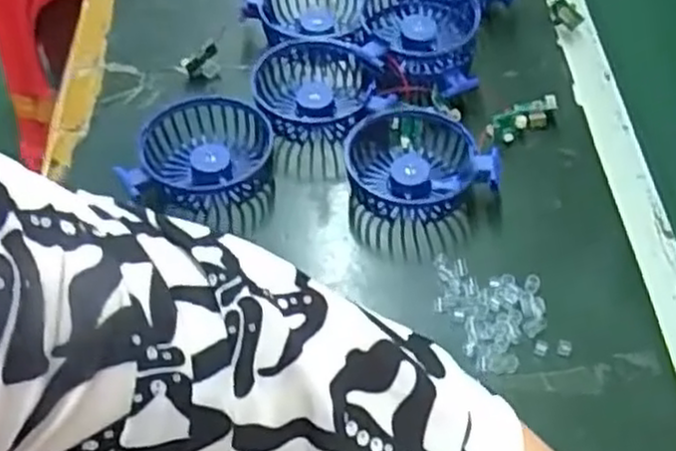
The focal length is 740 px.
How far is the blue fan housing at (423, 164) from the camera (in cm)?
52.4
